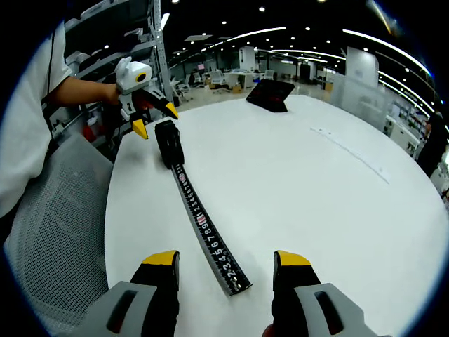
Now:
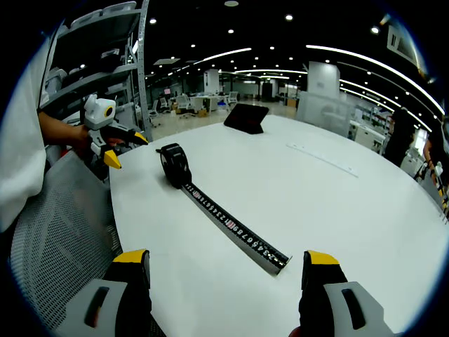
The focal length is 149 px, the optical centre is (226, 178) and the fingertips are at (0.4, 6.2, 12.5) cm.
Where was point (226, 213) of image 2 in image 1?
[201, 205]
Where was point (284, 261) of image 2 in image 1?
[244, 285]
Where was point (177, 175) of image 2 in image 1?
[168, 155]
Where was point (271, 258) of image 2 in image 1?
[231, 275]
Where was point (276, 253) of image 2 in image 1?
[238, 271]
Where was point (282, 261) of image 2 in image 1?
[241, 284]
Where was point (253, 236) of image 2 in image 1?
[219, 240]
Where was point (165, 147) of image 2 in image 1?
[161, 123]
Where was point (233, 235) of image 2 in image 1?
[199, 234]
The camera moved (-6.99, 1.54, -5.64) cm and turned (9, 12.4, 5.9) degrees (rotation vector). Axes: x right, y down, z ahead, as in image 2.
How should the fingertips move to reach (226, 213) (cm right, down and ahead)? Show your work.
Match in image 1: (201, 205)
Lens distortion: small
Corrected for the turn = (201, 205) rotated by (-9, -12.4, -5.9) degrees = (169, 237)
Disparity in x = 169 - 226 = -57 px
Pixels from centre = 169 - 226 = -57 px
Depth = (focal length * move right - pixels from centre * move ahead) / disparity = (149 * (-6.99) - (-57) * (-5.64)) / (-57) = (-1041.51 - 321.48) / (-57) = -1362.99 / (-57) = 23.9 cm
Right of the camera: about 0.0 cm
Down from the camera: about 5.8 cm
Offset = (right, down, depth) - fingertips = (0.0, 5.8, 23.9) - (0.4, 6.2, 12.5) = (-0.4, -0.4, 11.4) cm
Between the fingers? no
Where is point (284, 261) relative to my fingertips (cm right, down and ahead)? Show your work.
Match in image 1: (244, 285)
Lens distortion: significant, but it mostly cancels in the depth
Corrected for the turn = (244, 285) rotated by (-9, -12.4, -5.9) degrees = (225, 323)
Disparity in y = 323 - 261 = 62 px
Pixels from centre = 323 - 178 = 145 px
Depth = (focal length * move down - pixels from centre * move ahead) / disparity = (149 * 1.54 - 145 * (-5.64)) / 62 = (229.46 - (-817.8)) / 62 = 1047.26 / 62 = 16.9 cm
Right of the camera: about 7.9 cm
Down from the camera: about 11.3 cm
Offset = (right, down, depth) - fingertips = (7.9, 11.3, 16.9) - (0.4, 6.2, 12.5) = (7.5, 5.1, 4.4) cm
Between the fingers? no
